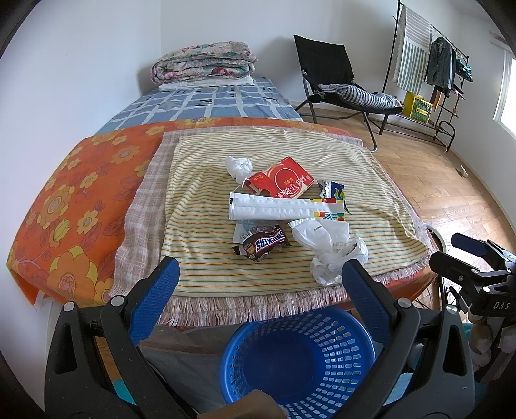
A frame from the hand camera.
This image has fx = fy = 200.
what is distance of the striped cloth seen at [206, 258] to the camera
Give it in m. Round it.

roughly 0.28 m

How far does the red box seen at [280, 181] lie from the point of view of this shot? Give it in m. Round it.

roughly 0.36 m

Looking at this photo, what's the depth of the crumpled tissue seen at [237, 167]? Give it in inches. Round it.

roughly 15 in

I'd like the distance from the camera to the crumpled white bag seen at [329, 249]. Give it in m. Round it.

roughly 0.27 m

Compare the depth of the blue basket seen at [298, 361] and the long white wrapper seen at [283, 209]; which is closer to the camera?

the long white wrapper

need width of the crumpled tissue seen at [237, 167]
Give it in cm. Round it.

roughly 5 cm

